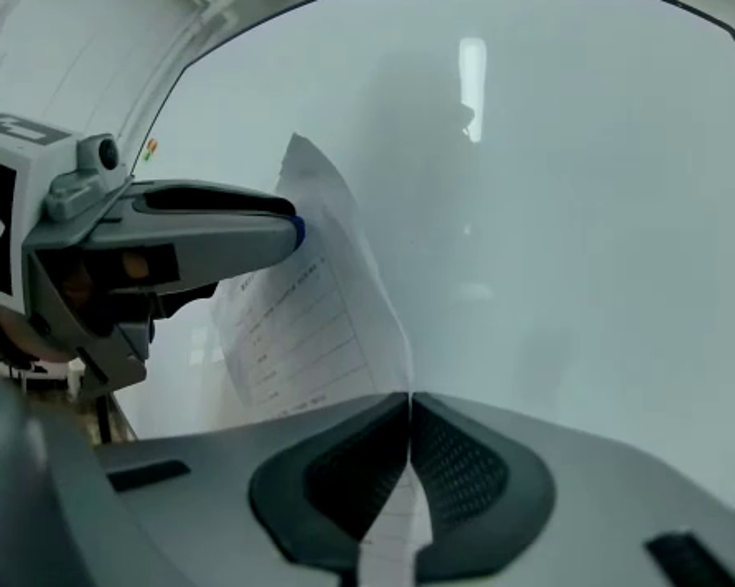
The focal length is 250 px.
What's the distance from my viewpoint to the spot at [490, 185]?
Maybe 14.4 cm.
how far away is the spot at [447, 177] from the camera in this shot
The depth is 15.7 cm.
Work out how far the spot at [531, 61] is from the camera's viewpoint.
The depth is 12.8 cm.
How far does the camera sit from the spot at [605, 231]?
Somewhere near 11.0 cm.
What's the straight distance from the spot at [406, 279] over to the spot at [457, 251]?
3.9 cm or so.
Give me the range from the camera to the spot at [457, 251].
About 15.2 cm.
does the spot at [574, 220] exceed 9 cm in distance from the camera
yes
